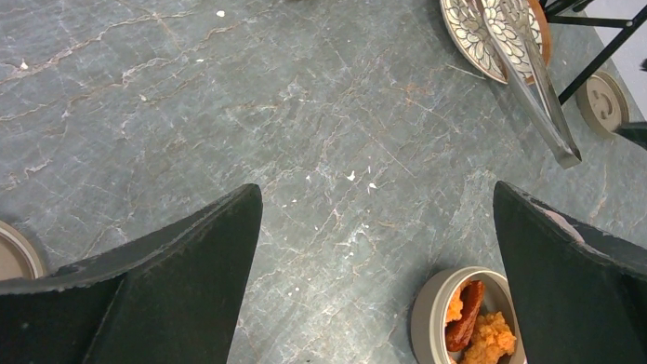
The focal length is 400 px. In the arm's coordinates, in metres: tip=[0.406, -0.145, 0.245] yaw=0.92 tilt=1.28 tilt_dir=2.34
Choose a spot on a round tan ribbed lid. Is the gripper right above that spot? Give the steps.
Round tan ribbed lid: at (8, 256)
Going straight down, the gripper lands at: (254, 250)
Offset right in the image ≈ -0.158 m
Offset up in the image ≈ -0.012 m
Image right, in the arm's axes = (cos(yaw), sin(yaw)) = (cos(0.92), sin(0.92)) = (0.606, 0.796)
Image up, in the arm's axes = (-sin(yaw), cos(yaw)) = (-0.796, 0.606)
Move = offset right × image right + offset up × image up = -0.158 × (0.606, 0.796) + (-0.012) × (-0.796, 0.606) = (-0.086, -0.133) m
New position = tip + move = (0.406, -0.145) + (-0.086, -0.133) = (0.320, -0.278) m
Distance to move = √((-0.086)² + (-0.133)²) = 0.158 m
Lined up (within 0.02 m)? 0.158 ≥ 0.02, so no
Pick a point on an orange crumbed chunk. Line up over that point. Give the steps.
Orange crumbed chunk: at (494, 341)
Going straight down, the gripper lands at: (254, 250)
Offset right in the image ≈ 0.236 m
Offset up in the image ≈ -0.082 m
Image right, in the arm's axes = (cos(yaw), sin(yaw)) = (cos(0.92), sin(0.92)) = (0.606, 0.796)
Image up, in the arm's axes = (-sin(yaw), cos(yaw)) = (-0.796, 0.606)
Move = offset right × image right + offset up × image up = 0.236 × (0.606, 0.796) + (-0.082) × (-0.796, 0.606) = (0.208, 0.138) m
New position = tip + move = (0.406, -0.145) + (0.208, 0.138) = (0.614, -0.007) m
Distance to move = √(0.208² + 0.138²) = 0.250 m
Lined up before the move (within 0.02 m)? 0.250 ≥ 0.02, so no
